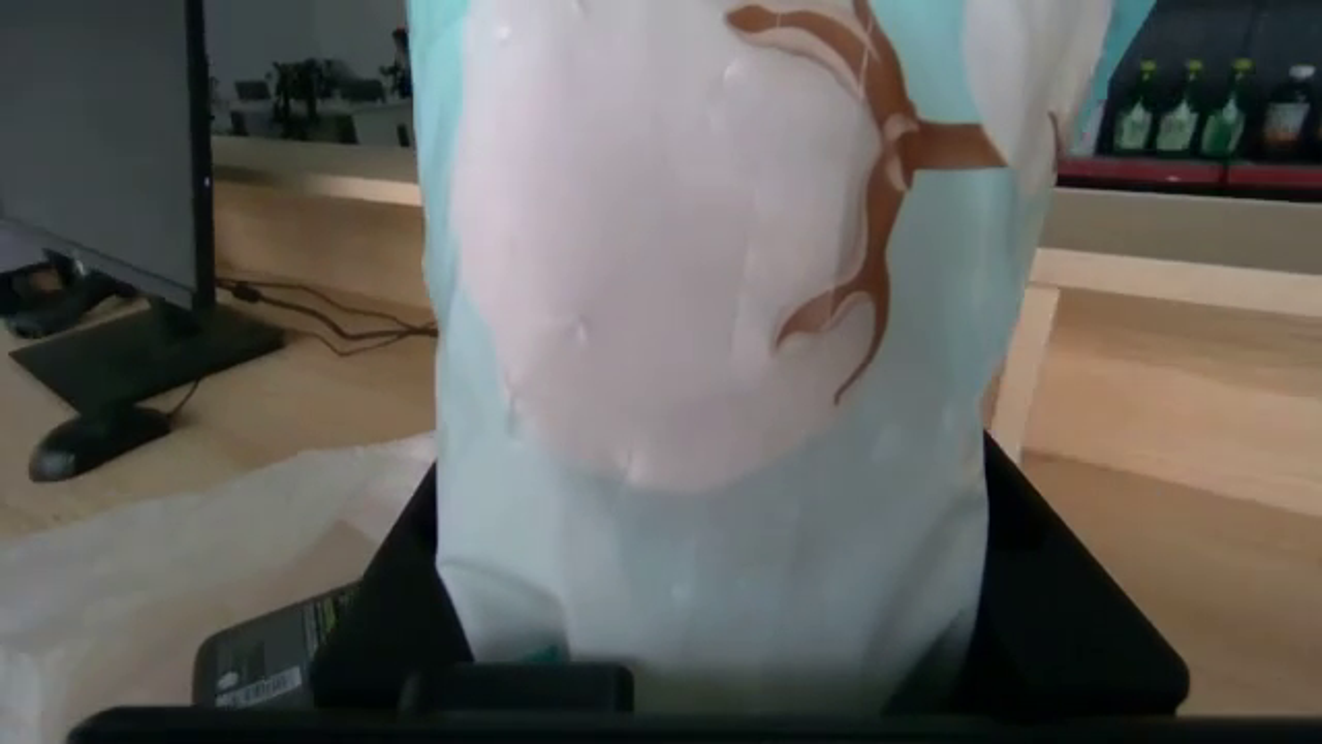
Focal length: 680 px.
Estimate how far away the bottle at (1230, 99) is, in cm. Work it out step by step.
Actual size ≈ 20.1 cm
Edges: (1218, 157), (1240, 59)
Apparent size = √((1240 − 1218)² + (157 − 59)²) = 100 px
Depth = focal length × actual size / apparent size = 680 × 20.1 / 100 = 136.7 cm
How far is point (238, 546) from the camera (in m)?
0.33
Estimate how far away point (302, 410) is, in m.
0.52
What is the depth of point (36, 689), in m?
0.26
